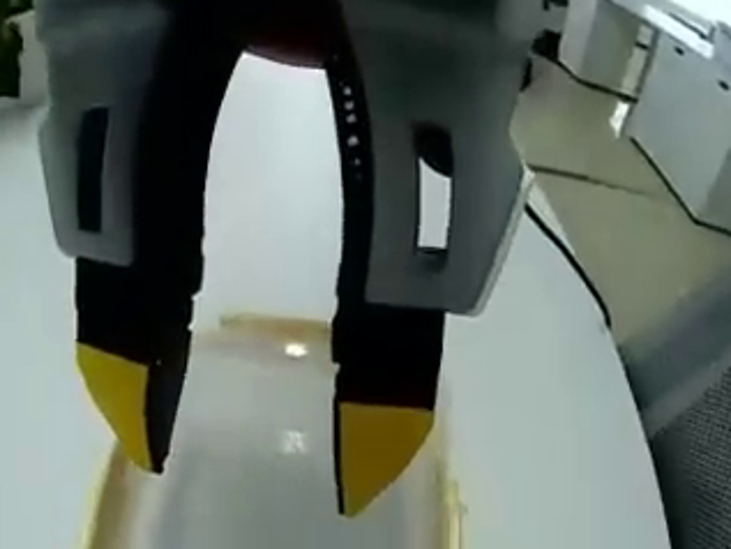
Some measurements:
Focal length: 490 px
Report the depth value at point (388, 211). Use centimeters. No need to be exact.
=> 9
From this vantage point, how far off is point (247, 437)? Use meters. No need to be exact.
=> 0.22
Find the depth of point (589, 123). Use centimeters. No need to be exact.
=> 261
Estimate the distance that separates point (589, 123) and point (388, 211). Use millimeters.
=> 3002
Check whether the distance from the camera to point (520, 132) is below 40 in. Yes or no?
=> no
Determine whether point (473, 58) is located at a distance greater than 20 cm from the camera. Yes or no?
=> no
